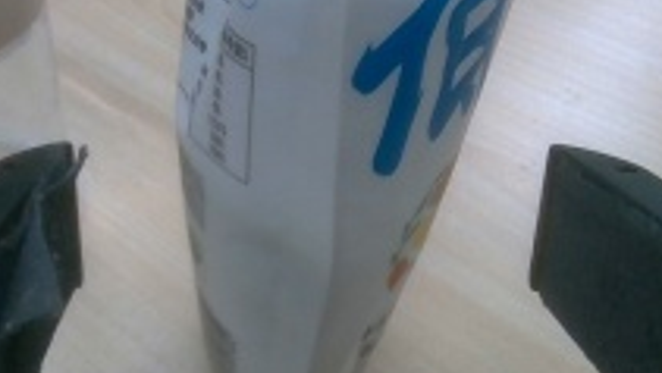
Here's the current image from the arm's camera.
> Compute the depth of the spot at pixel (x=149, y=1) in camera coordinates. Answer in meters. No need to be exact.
The z-distance from the camera to the spot at pixel (x=149, y=1) is 0.32 meters.
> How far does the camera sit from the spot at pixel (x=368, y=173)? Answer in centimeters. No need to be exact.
The camera is separated from the spot at pixel (x=368, y=173) by 11 centimeters.
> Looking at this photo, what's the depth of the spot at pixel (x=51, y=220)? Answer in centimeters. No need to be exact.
In camera coordinates, the spot at pixel (x=51, y=220) has a depth of 8 centimeters.
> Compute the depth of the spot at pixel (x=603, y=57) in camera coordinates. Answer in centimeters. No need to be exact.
The spot at pixel (x=603, y=57) has a depth from the camera of 32 centimeters.
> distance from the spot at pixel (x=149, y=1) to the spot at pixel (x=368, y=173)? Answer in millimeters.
The spot at pixel (x=149, y=1) and the spot at pixel (x=368, y=173) are 246 millimeters apart.
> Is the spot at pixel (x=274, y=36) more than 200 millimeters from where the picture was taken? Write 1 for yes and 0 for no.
0
